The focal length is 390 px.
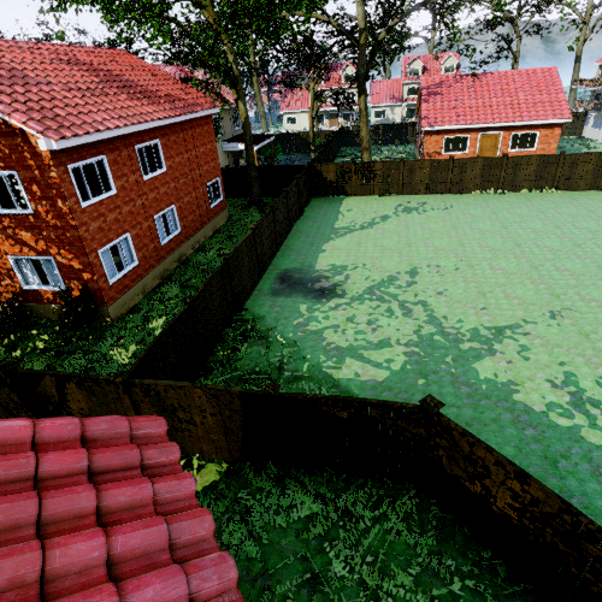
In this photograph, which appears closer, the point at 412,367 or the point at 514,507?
the point at 514,507

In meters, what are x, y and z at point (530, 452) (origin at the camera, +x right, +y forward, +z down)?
(5.26, 8.89, 3.47)

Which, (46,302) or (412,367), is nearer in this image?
(412,367)

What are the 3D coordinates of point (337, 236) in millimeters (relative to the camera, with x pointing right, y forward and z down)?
(2044, 21642, -3602)

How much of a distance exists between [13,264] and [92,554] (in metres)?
14.9

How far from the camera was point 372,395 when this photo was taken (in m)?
10.7

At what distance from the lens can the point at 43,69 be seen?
1476cm

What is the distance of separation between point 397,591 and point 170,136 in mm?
19370

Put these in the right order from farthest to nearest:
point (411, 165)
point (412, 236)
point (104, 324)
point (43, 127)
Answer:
point (411, 165) → point (412, 236) → point (104, 324) → point (43, 127)

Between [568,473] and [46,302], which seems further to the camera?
[46,302]

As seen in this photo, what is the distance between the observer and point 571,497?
25.9ft

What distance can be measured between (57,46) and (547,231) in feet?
83.0

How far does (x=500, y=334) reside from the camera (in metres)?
12.8

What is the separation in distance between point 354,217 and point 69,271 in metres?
16.2

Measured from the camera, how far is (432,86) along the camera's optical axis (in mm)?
33108

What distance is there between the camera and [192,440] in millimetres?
8929

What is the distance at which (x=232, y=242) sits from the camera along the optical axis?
21984 mm

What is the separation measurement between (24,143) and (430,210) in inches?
826

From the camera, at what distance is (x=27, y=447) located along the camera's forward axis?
13.4ft

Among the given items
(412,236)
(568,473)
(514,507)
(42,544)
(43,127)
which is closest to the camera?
(42,544)

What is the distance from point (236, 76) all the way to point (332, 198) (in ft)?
33.0

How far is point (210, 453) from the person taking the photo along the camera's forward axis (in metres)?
9.05

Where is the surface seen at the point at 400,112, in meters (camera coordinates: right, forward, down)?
(16.25, 63.71, -30.88)
